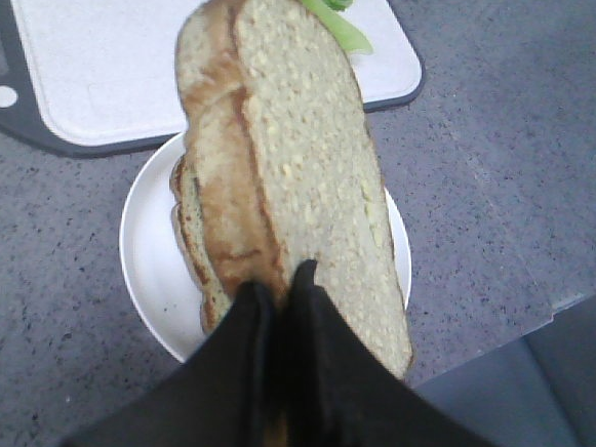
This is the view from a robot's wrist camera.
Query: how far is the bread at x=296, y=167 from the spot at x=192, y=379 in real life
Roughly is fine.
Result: It's about 3 inches.
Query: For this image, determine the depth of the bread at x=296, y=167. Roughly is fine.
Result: Close to 5 inches.
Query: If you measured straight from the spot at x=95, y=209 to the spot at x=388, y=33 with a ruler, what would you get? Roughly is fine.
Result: Somewhere around 11 inches.
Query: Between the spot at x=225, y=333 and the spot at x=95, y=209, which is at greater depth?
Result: The spot at x=95, y=209 is deeper.
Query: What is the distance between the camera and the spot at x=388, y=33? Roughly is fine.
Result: Depth: 17 inches.
